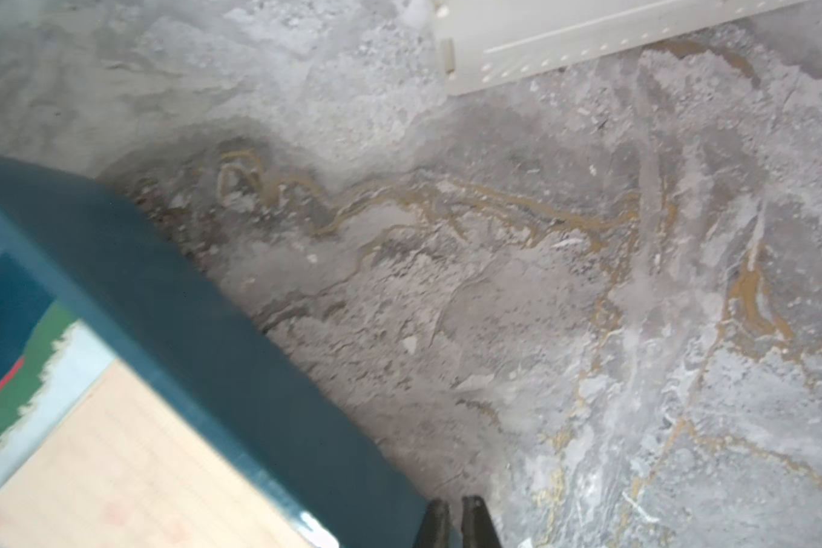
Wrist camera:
**Question:** Along the gripper's pointing direction, would the tan lined sheet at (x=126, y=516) lie beyond a 0.7 inches advance? Answer in JSON.
**Answer:** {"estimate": true}

**Question:** How far to the side of the end effector does the tan lined sheet lie (inches)? Answer in JSON. Use signs: + is right.
**Answer:** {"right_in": -4.6}

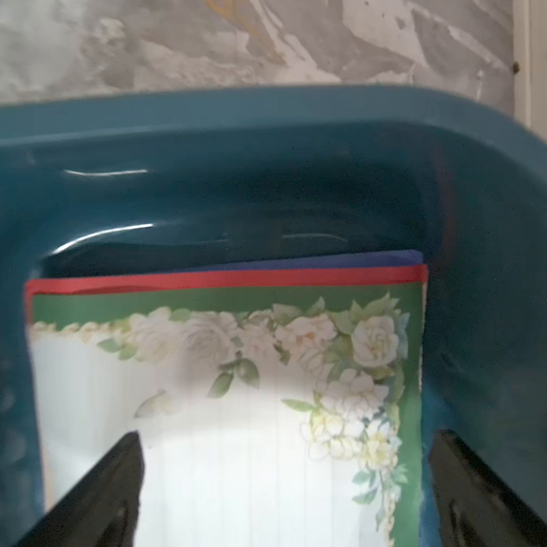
**Question:** Along the gripper's pointing direction, would the green-bordered floral stationery sheet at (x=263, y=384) lie beyond a 2 inches advance? Answer in JSON.
**Answer:** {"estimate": false}

**Question:** How far to the side of the end effector does the green-bordered floral stationery sheet lie (inches)? Answer in JSON. Count right as positive.
**Answer:** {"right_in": -0.4}

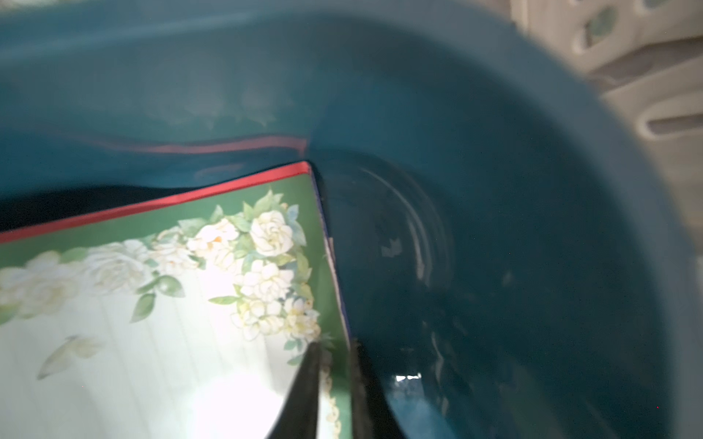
**Question:** How far to the side of the end effector does the green-bordered floral stationery sheet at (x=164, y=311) lie (inches)? Answer in JSON. Count right as positive.
**Answer:** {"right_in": -2.7}

